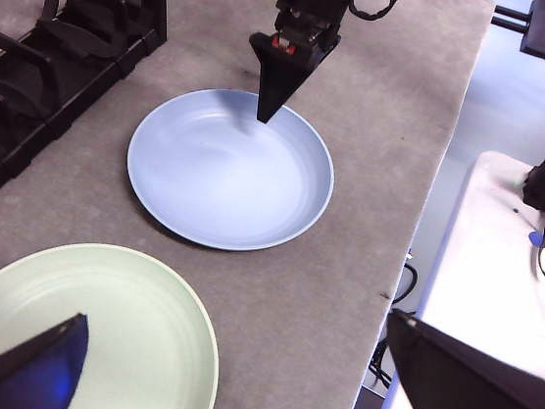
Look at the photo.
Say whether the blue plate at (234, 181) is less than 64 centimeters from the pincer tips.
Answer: Yes.
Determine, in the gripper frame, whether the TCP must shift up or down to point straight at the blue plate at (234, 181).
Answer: Down.
